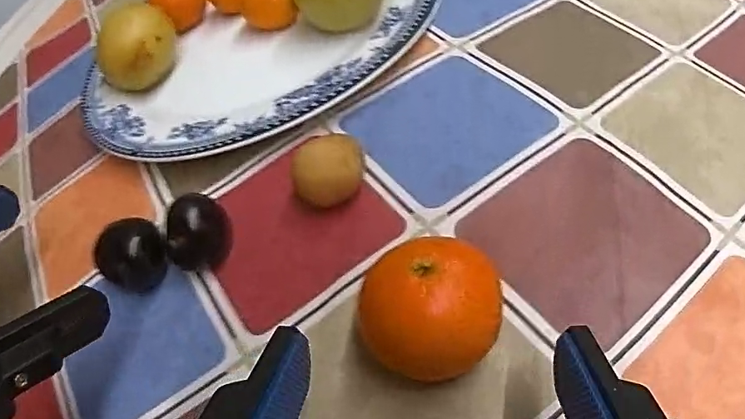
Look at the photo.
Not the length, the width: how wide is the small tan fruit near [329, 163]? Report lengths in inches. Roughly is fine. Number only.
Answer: 1
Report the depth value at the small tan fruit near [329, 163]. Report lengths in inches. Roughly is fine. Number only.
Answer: 7
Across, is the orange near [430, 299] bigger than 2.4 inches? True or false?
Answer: False.
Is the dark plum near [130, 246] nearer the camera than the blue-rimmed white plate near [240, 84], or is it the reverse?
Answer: dark plum
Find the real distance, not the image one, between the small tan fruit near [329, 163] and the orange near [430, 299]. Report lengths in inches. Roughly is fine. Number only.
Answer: 3
